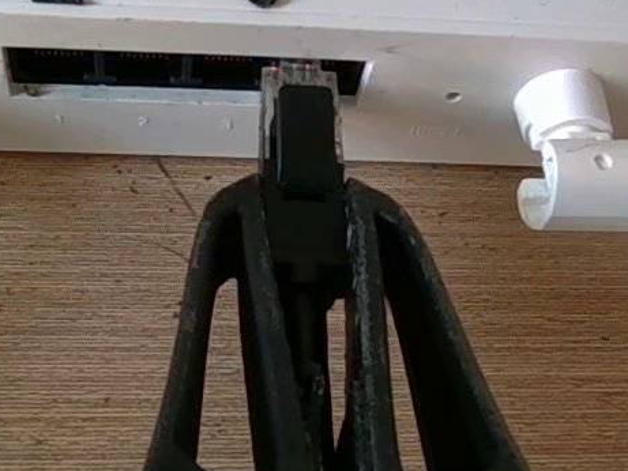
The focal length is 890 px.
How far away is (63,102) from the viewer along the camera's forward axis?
0.137 m

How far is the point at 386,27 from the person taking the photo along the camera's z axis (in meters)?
0.131

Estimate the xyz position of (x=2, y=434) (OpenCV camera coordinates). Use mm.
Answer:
(-45, 29, 123)

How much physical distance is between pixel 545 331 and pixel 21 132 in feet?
0.302

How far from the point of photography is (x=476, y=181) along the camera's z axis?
0.163m

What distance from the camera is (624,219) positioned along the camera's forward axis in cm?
13.7

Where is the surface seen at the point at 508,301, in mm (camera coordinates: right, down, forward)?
(32, 11, 151)

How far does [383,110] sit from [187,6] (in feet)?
0.127

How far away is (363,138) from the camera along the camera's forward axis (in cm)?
15.4

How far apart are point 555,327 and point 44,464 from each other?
0.084m

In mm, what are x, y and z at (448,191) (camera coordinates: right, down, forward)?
(23, -8, 161)

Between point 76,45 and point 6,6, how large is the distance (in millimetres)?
11

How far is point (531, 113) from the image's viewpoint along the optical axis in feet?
0.469

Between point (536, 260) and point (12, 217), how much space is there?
8.9 centimetres

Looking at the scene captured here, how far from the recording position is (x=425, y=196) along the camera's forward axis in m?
0.160

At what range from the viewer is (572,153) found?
0.136 m

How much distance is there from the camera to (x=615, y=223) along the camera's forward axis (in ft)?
0.454
